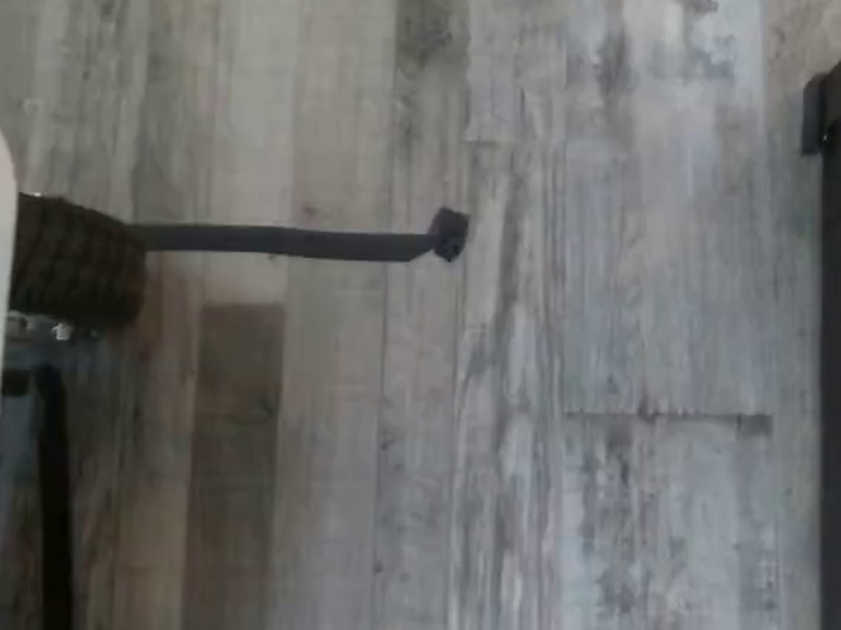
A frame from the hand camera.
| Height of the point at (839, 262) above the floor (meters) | 0.042 |
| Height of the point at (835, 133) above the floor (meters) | 0.039 |
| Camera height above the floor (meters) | 0.576 |
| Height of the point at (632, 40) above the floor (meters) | 0.000 |
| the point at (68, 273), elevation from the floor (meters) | 0.137 |
